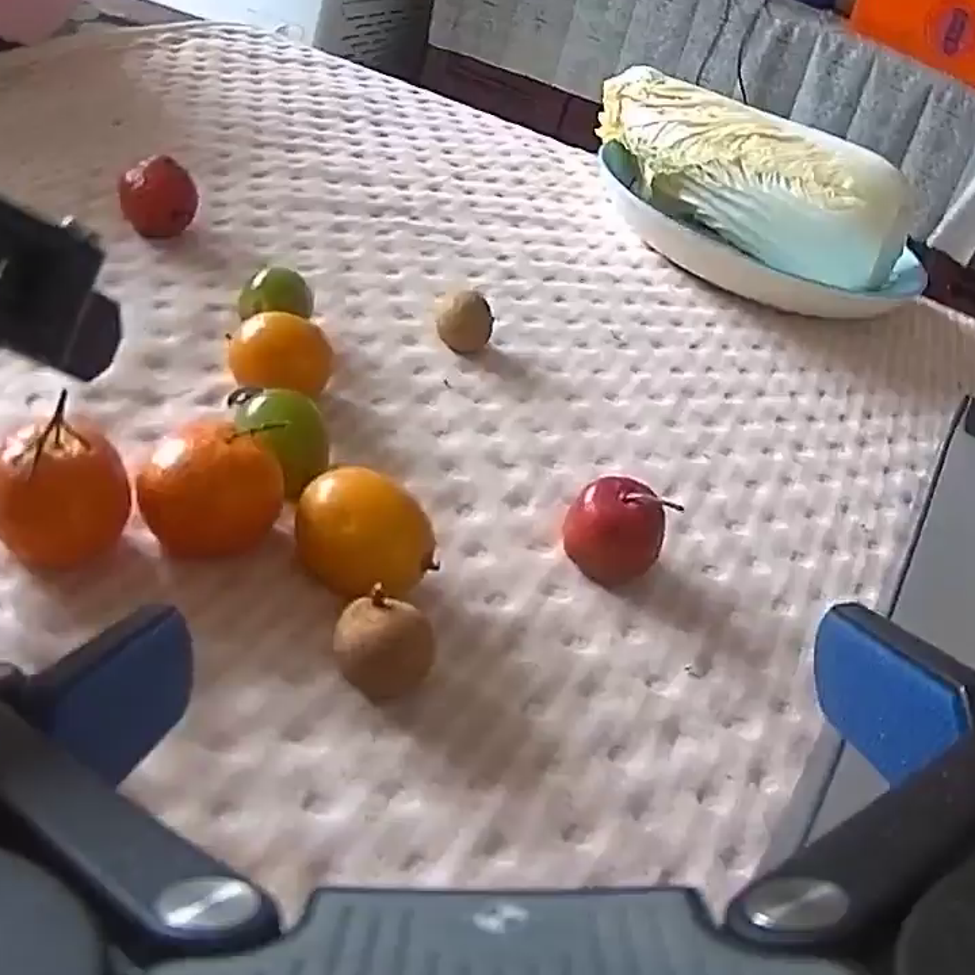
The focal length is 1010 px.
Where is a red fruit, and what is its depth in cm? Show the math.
Pixel: (612, 523)
Opposite edges: (587, 574), (644, 483)
Apparent size = sqrt((644 - 587)**2 + (574 - 483)**2) = 107 px
Real size ~ 3.1 cm
Distance from the camera = focal length * real size / apparent size = 1010 * 3.1 / 107 = 29.3 cm
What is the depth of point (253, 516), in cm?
25.0
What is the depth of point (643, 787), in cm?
22.7
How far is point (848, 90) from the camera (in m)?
1.681
